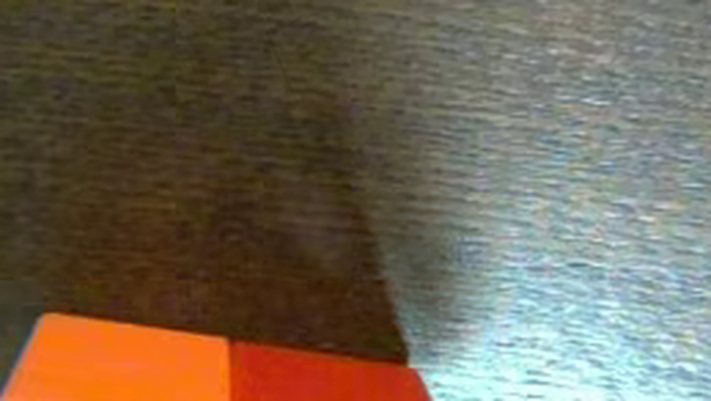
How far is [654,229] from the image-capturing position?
121 millimetres

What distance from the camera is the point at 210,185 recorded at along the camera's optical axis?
0.357 feet

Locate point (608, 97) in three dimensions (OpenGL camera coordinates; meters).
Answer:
(0.029, 0.012, -0.115)

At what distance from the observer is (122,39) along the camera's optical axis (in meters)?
0.10

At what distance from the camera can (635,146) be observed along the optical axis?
117 mm

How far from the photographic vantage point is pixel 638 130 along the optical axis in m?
0.12

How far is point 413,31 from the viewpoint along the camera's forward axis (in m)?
0.11

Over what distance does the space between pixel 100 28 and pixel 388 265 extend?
46 millimetres

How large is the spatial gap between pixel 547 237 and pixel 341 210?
2.6cm

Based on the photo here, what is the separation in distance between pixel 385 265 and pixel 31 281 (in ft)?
0.15

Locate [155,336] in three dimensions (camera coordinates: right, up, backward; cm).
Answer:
(-2.5, -1.7, -10.9)

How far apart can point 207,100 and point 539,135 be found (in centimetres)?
4.0

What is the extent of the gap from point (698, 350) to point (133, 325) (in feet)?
0.24

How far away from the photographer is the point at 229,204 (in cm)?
11.0

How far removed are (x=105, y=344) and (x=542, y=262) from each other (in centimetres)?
5.6

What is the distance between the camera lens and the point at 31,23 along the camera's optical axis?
0.10 meters

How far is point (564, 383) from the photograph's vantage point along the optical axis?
12.4 centimetres

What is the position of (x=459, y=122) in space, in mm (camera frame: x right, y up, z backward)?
(12, 9, -112)
